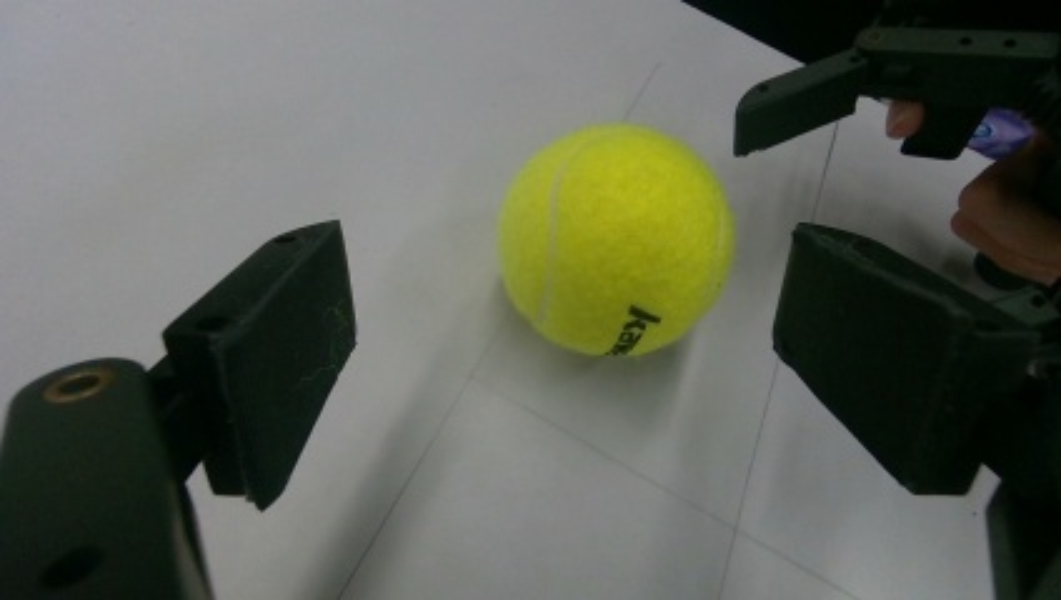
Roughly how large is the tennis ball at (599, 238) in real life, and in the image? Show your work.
Actual size ~ 6.2 cm
Endpoints: (499, 238), (731, 238)
Size in pixels = 731 - 499 = 232 px
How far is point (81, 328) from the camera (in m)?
0.14
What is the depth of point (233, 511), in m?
0.13
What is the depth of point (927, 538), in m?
0.18
